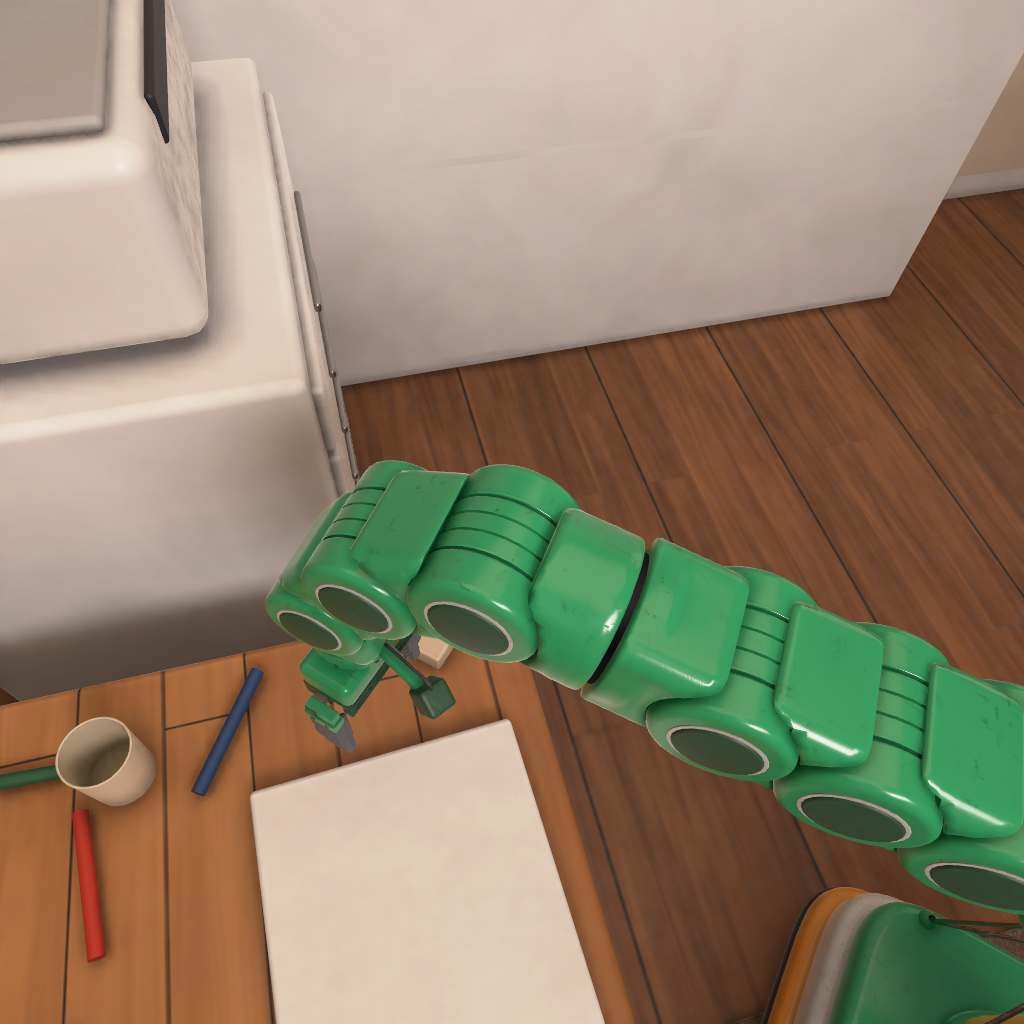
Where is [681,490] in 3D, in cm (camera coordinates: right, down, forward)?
(44.2, -5.6, 202.6)

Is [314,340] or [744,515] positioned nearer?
[314,340]

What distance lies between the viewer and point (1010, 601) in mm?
1873

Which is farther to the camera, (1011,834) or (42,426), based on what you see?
(42,426)

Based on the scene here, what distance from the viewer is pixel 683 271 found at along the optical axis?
7.113 ft

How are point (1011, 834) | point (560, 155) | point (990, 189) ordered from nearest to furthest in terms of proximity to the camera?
1. point (1011, 834)
2. point (560, 155)
3. point (990, 189)

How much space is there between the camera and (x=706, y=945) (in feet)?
4.717

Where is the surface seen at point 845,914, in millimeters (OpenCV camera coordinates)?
(550, 663, 1279)

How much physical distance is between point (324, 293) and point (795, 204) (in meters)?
1.263

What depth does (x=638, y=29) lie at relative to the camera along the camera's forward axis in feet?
5.214

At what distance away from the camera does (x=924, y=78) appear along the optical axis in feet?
6.105

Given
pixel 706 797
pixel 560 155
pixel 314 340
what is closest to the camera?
pixel 314 340

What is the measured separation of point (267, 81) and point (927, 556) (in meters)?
1.829

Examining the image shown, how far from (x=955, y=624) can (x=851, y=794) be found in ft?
5.518

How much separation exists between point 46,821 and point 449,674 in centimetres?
43.5

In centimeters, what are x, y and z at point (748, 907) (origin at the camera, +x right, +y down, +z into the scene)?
(45.0, 75.2, 147.6)

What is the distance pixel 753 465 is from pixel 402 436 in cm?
94.7

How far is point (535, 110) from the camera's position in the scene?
1.673 meters

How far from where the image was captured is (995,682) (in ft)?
1.467

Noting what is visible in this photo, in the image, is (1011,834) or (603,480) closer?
(1011,834)

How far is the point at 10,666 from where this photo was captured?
110.8 cm

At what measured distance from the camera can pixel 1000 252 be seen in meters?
2.639

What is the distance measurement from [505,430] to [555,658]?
1.730 meters
